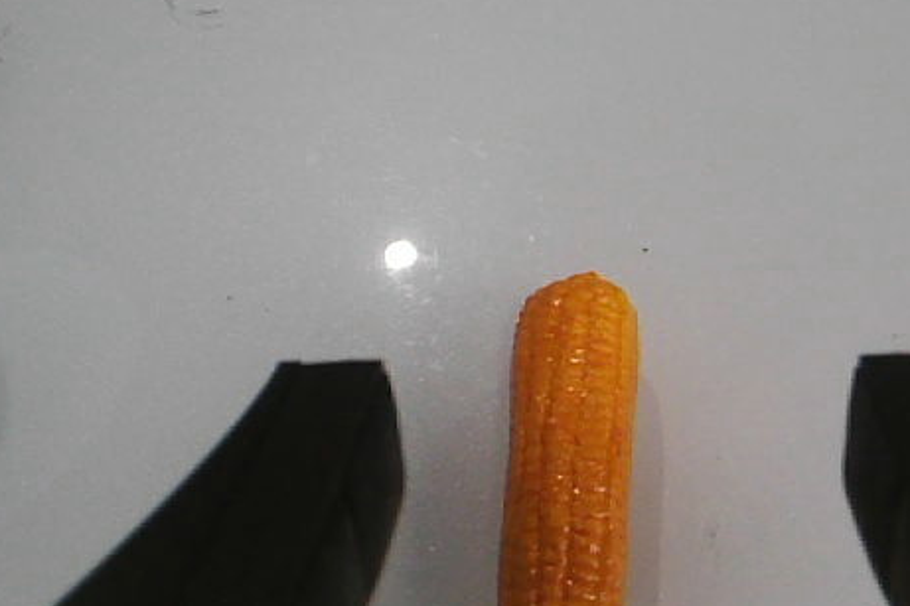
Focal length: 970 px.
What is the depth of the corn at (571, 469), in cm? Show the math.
True size ≈ 3.8 cm
Endpoints: (510, 466), (630, 473)
Apparent size = √((630 - 510)² + (473 - 466)²) = 120 px
Depth = focal length × true size / apparent size = 970 × 3.8 / 120 = 30.7 cm
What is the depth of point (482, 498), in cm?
33.7
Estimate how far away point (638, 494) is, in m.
0.34
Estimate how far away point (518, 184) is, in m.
0.41
